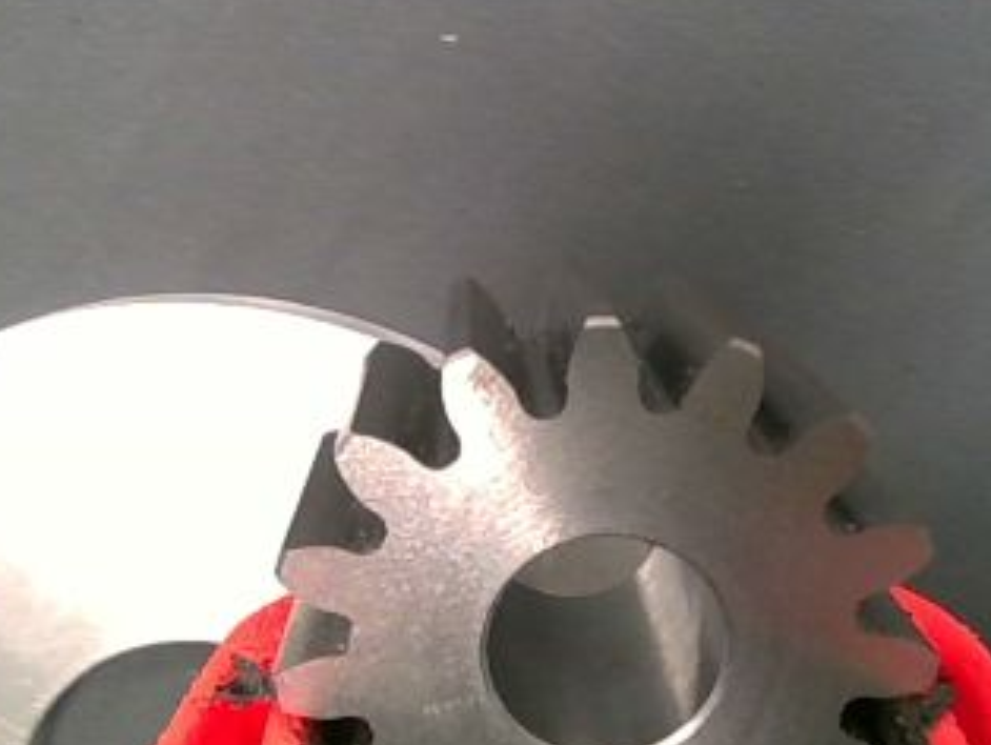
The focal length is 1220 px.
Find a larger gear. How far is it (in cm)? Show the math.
Pixel: (563, 500)
Edge pixels: (303, 517), (844, 709)
Span in pixels = sqrt((844 - 303)^2 + (709 - 517)^2) = 574 px
True span: about 3.6 cm
Distance from the camera = focal length * true span / span in pixels = 1220 * 3.6 / 574 = 7.7 cm
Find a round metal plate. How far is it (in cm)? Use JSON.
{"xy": [58, 500], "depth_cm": 15.4}
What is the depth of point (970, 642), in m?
0.08
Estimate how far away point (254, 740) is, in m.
0.08
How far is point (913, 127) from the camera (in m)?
0.15
